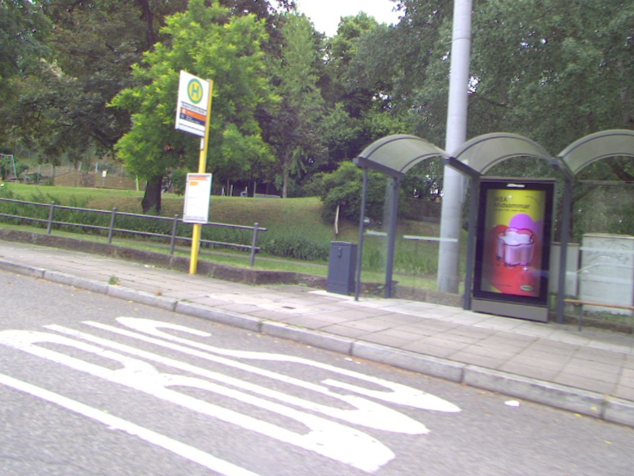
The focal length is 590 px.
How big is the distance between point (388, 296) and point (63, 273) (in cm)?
558

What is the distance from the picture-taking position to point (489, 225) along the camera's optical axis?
9.97 m

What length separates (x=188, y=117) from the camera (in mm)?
10470

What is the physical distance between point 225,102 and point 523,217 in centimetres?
812

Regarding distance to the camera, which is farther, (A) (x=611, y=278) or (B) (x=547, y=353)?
(A) (x=611, y=278)

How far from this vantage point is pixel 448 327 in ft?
26.6

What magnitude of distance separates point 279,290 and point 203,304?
2587 millimetres

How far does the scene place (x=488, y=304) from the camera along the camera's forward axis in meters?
9.91

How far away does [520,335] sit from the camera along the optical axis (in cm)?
808

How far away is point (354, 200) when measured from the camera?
32067mm

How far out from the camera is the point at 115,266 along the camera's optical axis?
422 inches

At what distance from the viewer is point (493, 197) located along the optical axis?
9952mm

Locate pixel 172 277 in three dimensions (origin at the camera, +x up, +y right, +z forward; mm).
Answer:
(-648, -2504, 10256)

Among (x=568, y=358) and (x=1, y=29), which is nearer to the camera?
(x=568, y=358)

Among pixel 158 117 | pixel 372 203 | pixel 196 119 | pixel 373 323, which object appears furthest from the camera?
pixel 372 203

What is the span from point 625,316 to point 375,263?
13.2m

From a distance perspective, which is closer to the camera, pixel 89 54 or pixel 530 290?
pixel 530 290

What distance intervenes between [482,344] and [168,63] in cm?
1291

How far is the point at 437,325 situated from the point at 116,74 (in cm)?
2058

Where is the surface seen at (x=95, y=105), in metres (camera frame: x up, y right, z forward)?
(4.82, -8.36, 22.10)

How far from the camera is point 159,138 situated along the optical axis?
15.2 metres

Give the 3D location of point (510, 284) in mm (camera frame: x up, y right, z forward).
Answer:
(-738, 3169, 9779)

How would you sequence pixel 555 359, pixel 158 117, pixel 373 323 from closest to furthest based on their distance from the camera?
pixel 555 359 < pixel 373 323 < pixel 158 117
